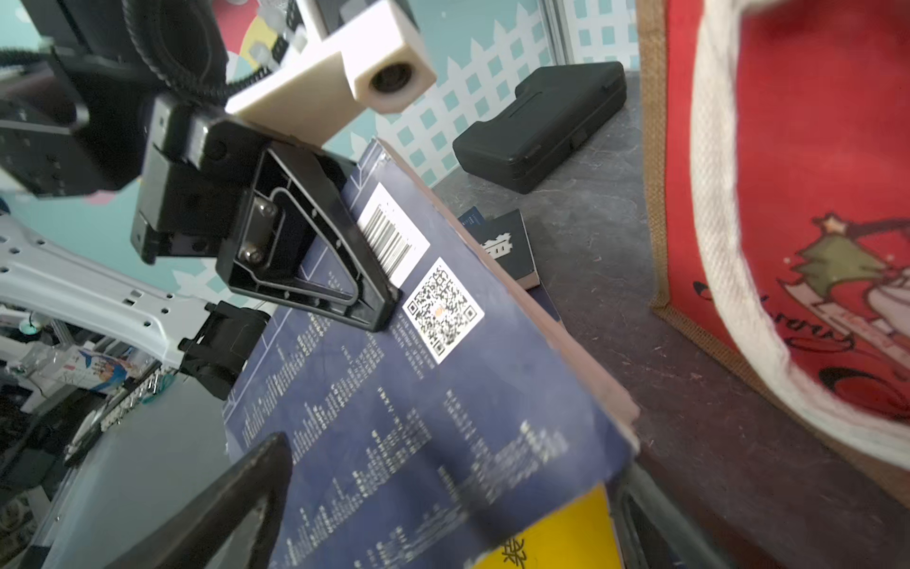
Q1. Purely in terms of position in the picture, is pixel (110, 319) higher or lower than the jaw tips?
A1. higher

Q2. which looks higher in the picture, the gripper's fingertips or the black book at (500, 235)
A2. the black book at (500, 235)

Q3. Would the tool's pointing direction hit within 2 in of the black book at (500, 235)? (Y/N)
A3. N

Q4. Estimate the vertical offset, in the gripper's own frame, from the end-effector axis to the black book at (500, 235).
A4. 5.1 cm down

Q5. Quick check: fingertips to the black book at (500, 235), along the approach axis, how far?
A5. 32.4 cm

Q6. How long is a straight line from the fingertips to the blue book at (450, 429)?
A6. 0.7 cm

